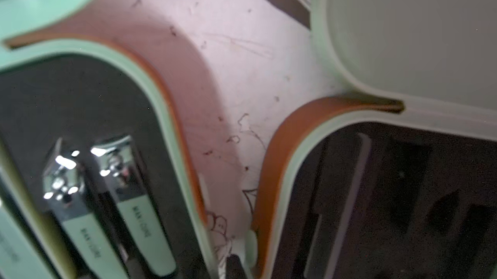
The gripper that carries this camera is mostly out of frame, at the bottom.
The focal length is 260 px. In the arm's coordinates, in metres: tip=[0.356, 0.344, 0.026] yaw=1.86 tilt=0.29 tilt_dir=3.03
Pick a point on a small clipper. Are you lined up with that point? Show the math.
Small clipper: pixel (115, 154)
Going straight down, the gripper lands at: (218, 272)
Gap right in the image ≈ -0.032 m
Gap up in the image ≈ 0.045 m
Image right, in the arm's axes = (cos(yaw), sin(yaw)) = (cos(1.86), sin(1.86)) = (-0.285, 0.958)
Image up, in the arm's axes = (-sin(yaw), cos(yaw)) = (-0.958, -0.285)
Move = gap right × image right + gap up × image up = -0.032 × (-0.285, 0.958) + 0.045 × (-0.958, -0.285) = (-0.034, -0.043) m
Goal = tip + move = (0.356, 0.344) + (-0.034, -0.043) = (0.322, 0.301) m
Length of the move = √((-0.034)² + (-0.043)²) = 0.055 m
Lined up (within 0.02 m)? 0.055 ≥ 0.02, so no
